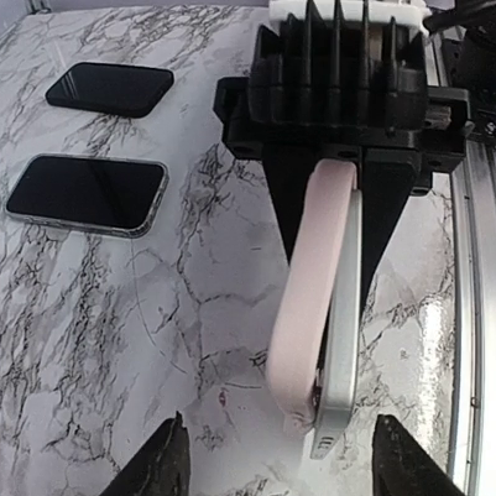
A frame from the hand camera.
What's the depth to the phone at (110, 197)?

33.2 centimeters

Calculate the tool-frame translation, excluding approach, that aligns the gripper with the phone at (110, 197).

14.0 centimeters left; 3.3 centimeters down

